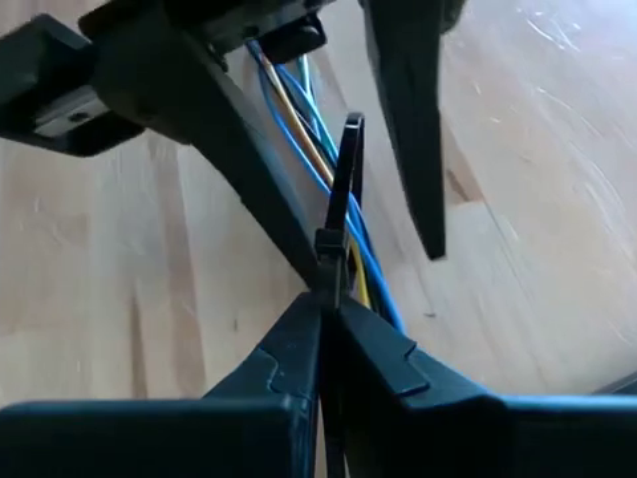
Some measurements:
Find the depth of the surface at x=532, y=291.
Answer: approximately 0.176 m
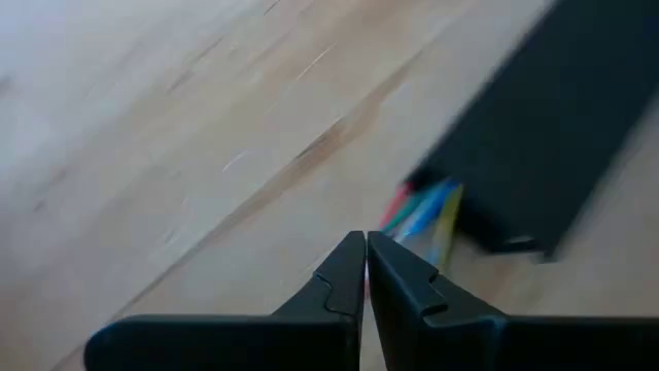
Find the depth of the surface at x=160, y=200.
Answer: approximately 0.155 m
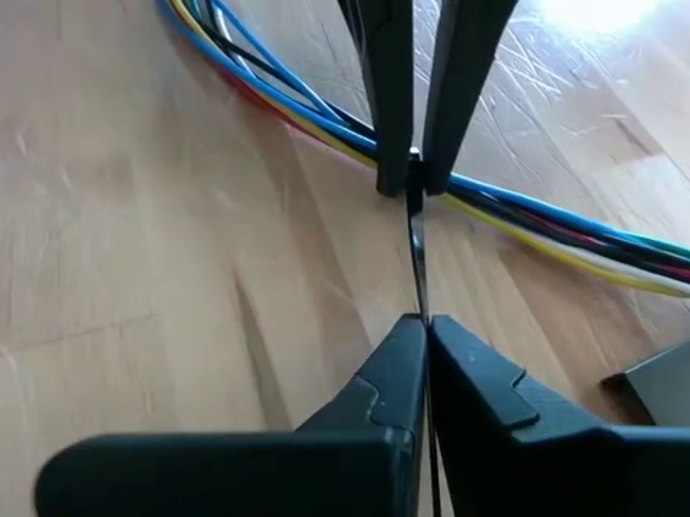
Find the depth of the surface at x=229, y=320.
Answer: approximately 0.111 m
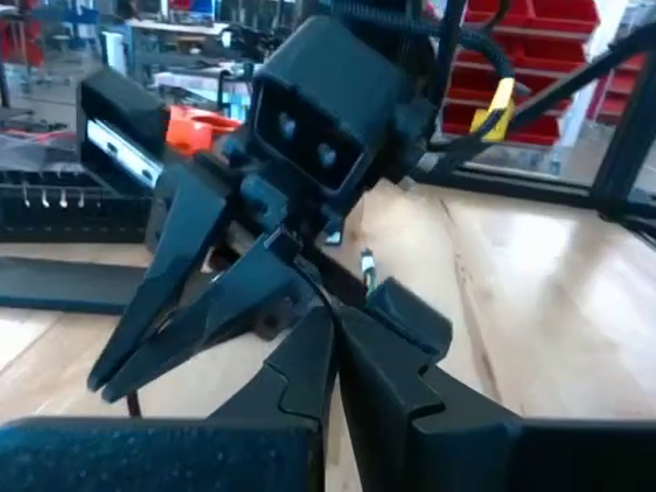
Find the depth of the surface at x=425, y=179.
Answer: approximately 0.613 m
